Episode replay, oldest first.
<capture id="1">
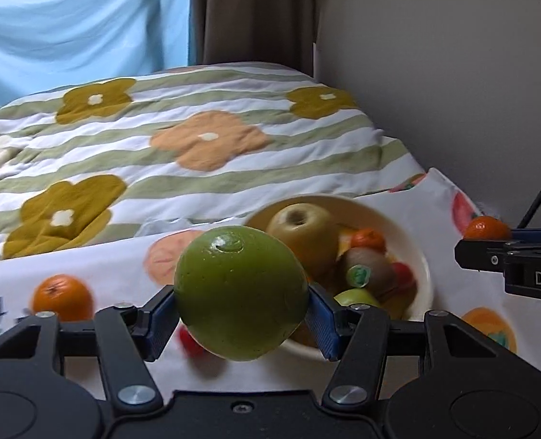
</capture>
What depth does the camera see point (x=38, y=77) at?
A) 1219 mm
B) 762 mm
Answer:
A
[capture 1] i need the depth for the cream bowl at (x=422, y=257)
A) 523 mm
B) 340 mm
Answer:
B
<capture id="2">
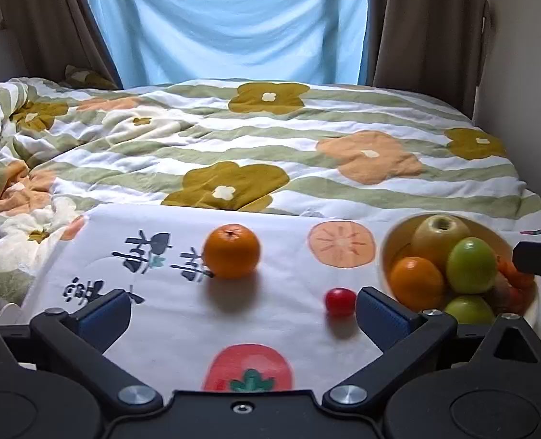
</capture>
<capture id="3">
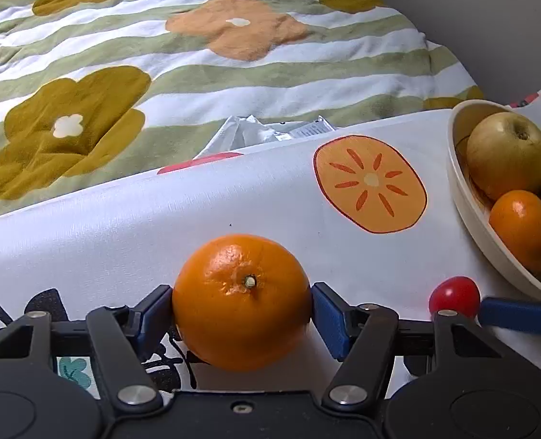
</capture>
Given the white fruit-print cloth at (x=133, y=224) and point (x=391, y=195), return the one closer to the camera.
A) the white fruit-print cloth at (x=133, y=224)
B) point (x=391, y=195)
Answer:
A
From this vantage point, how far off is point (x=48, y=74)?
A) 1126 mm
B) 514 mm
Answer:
B
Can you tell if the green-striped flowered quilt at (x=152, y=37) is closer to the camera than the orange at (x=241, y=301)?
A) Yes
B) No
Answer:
B
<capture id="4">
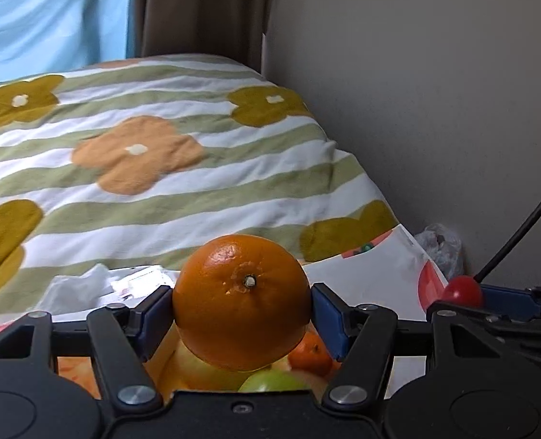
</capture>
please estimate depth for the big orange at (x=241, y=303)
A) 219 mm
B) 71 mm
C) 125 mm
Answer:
C
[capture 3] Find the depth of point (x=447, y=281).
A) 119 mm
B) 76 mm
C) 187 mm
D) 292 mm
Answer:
C
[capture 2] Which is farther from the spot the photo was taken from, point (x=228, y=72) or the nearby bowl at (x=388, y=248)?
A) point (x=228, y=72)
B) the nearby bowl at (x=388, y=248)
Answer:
A
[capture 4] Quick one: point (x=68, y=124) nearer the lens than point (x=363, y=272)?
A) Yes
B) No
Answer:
B
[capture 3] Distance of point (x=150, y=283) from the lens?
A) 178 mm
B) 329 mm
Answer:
A
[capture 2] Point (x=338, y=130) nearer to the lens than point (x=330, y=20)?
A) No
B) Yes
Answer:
B
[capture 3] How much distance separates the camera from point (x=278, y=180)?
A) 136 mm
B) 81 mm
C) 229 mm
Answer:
C
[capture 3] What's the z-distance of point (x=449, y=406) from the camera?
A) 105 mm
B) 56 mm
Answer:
B
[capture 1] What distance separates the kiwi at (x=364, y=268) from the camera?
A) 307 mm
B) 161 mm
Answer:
A
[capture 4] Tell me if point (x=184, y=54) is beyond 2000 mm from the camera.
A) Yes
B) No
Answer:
B
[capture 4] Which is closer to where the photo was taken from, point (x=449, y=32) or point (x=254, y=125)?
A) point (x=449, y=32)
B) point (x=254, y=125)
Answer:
A
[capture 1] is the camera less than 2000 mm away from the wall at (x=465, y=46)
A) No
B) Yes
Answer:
B
